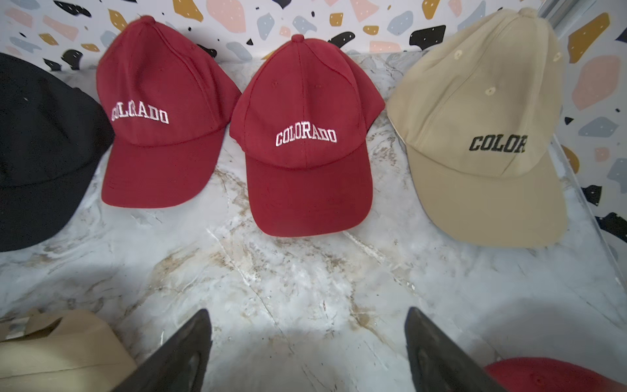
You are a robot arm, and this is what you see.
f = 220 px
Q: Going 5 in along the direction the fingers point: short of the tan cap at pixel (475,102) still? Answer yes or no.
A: yes
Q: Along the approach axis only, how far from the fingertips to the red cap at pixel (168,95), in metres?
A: 0.24 m
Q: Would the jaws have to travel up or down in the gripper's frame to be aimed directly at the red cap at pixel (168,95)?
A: up
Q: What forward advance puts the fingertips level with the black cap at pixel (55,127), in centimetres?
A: 23 cm
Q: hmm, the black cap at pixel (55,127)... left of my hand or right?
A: left
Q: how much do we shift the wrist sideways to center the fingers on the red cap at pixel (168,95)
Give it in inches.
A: left by 7 in
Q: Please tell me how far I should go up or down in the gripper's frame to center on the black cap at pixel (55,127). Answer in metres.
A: up by 0.03 m
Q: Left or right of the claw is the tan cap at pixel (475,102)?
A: right
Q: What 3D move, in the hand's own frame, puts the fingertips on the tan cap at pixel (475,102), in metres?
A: right by 0.19 m, up by 0.06 m, forward by 0.20 m
